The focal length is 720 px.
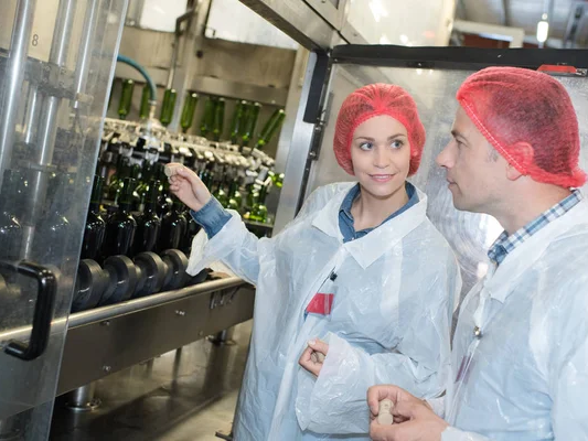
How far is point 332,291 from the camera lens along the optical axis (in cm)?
192

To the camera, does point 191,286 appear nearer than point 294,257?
No

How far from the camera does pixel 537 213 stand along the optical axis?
4.36ft

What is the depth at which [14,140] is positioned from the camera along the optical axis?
4.21 ft

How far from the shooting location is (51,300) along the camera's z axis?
4.25 ft

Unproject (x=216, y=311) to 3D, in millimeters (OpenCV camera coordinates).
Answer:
(-372, 438, 3471)

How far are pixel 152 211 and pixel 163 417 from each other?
1.03 metres

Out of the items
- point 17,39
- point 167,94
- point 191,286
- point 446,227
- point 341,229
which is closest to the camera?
point 17,39

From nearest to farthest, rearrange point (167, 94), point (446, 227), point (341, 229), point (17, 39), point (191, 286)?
1. point (17, 39)
2. point (341, 229)
3. point (446, 227)
4. point (191, 286)
5. point (167, 94)

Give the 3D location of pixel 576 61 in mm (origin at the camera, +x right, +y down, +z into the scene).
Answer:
(838, -473, 2132)

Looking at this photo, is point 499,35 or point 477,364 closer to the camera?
point 477,364

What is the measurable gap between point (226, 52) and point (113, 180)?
8.77 feet

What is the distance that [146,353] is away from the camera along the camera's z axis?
9.37 feet

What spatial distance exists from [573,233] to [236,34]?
200 inches

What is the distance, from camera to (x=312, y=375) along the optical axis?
72.7 inches

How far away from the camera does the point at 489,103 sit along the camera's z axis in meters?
1.35

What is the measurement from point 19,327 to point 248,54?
491 cm

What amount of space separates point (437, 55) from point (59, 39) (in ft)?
4.53

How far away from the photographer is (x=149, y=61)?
6.00 metres

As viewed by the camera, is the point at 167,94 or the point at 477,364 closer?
the point at 477,364

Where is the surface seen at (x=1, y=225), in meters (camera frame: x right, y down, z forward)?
(-0.52, 0.01, 1.29)

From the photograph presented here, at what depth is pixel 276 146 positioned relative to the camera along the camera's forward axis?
5.93m

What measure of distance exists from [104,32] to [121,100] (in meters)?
4.00
